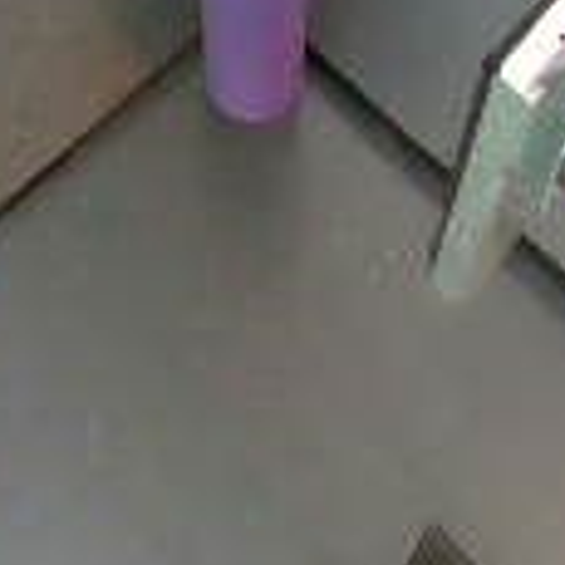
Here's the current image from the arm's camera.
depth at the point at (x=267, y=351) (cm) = 32
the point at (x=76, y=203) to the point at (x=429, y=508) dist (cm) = 18
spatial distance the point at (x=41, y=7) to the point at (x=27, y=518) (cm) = 17
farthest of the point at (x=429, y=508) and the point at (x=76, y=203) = point at (x=76, y=203)
